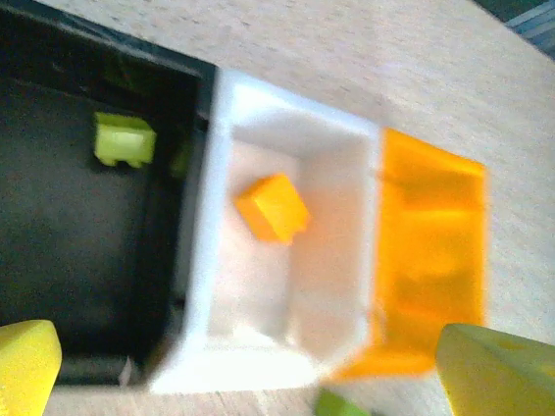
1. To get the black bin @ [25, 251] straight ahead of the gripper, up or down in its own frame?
down
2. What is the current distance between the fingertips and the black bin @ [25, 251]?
about 7.0 in
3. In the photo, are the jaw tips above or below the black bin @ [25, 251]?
below
